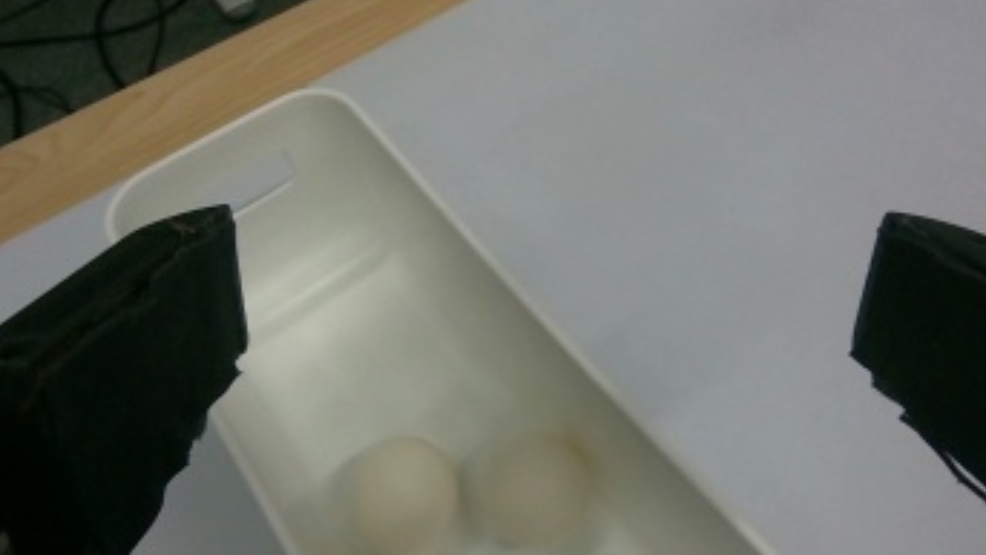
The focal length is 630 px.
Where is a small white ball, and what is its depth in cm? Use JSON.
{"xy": [403, 475], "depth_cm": 25.2}
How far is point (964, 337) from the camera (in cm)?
7.0
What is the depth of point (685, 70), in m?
0.380
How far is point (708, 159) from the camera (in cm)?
34.1
